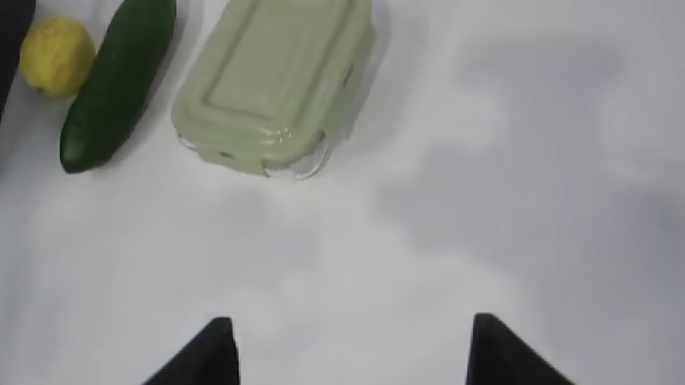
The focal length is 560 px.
Along where the gripper points, the separation between its tips and the lemon is 35.3 cm.
From the fingertips, the distance to the lunch box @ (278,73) comes to 26.9 cm.
Measured sideways from the fingers, the position of the lemon is 21.2 cm to the left.
In image space, the end effector points at the lemon after moving up.
